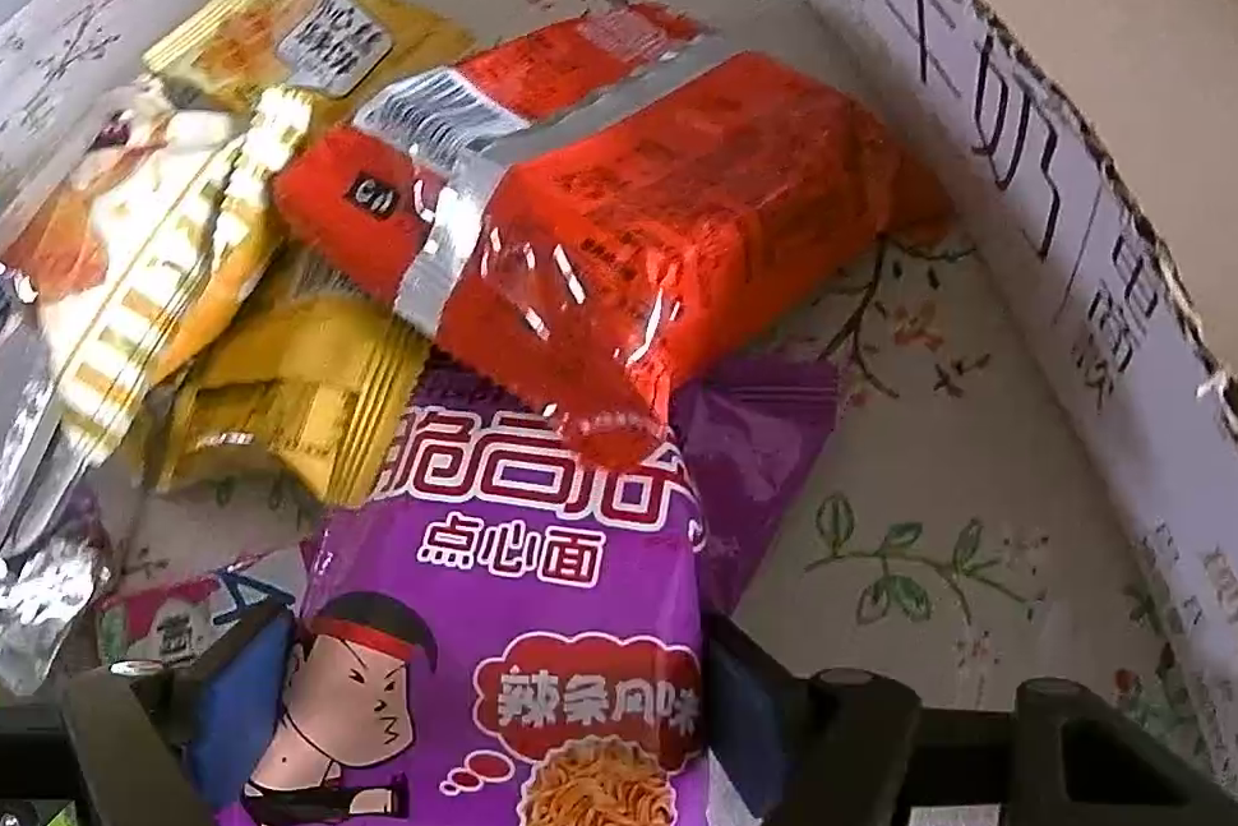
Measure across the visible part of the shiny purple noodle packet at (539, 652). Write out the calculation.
Real span ≈ 5.6 cm
Edge pixels: (288, 665), (702, 644)
Apparent span = √((702 - 288)² + (665 - 644)²) = 415 px
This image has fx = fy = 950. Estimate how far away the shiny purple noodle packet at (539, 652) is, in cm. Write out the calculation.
Depth = focal length · real span / apparent span = 950 · 5.6 / 415 = 12.8 cm
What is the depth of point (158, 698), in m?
0.098
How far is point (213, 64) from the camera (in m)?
0.256
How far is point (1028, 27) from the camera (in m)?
0.169
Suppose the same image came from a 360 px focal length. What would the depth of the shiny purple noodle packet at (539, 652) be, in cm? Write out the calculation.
Depth = focal length · real span / apparent span = 360 · 5.6 / 415 = 4.9 cm
